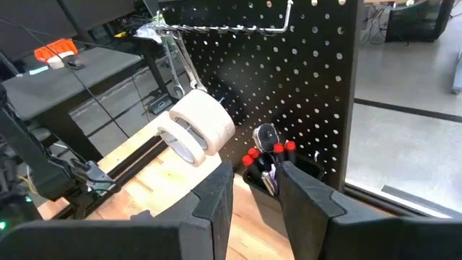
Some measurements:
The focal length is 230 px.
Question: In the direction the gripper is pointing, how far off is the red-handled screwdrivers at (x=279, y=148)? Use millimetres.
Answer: That'd be 215 mm.

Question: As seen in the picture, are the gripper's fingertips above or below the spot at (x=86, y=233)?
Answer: In the picture, the gripper's fingertips are above the spot at (x=86, y=233).

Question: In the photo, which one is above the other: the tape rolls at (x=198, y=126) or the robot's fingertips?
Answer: In the photo, the tape rolls at (x=198, y=126) is above the robot's fingertips.

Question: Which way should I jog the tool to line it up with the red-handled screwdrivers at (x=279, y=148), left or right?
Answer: Right, that's it.

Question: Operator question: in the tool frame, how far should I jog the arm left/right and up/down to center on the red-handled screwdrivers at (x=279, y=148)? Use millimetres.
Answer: You'd move 54 mm to the right and 89 mm down.

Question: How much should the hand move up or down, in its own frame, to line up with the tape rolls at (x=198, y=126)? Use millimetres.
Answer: For the arm to point straight at the tape rolls at (x=198, y=126), its up/down shift in gripper coordinates is 71 mm down.

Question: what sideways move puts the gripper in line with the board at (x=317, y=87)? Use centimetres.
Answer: From here, 8.5 cm to the right.

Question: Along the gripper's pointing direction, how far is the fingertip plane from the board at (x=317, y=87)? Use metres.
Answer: Looks like 0.175 m.

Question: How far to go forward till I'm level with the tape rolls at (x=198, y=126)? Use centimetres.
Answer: 25.8 cm from the fingertips.

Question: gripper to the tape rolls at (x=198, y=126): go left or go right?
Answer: I'm going with left.

